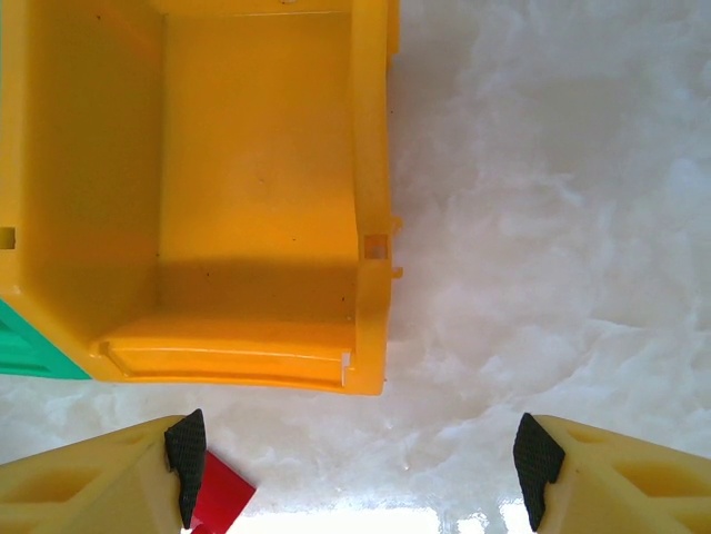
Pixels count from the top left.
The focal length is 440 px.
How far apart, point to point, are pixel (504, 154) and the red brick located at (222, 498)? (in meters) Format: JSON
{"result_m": 0.202}
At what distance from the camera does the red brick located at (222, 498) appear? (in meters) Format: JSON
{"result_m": 0.198}
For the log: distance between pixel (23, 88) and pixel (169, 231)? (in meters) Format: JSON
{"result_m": 0.084}
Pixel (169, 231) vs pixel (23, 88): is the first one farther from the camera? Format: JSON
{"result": true}
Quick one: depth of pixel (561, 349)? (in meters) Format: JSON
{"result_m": 0.194}
